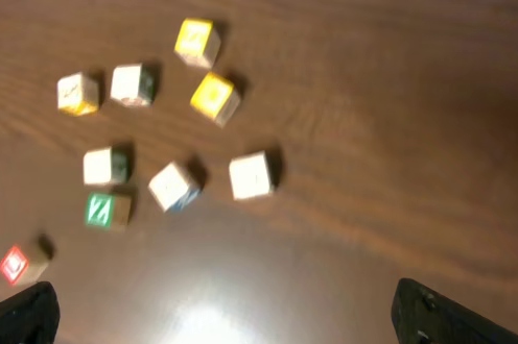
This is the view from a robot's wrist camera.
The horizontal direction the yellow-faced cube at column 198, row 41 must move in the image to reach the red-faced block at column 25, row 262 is left.
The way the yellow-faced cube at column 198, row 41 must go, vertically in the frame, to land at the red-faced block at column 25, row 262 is down.
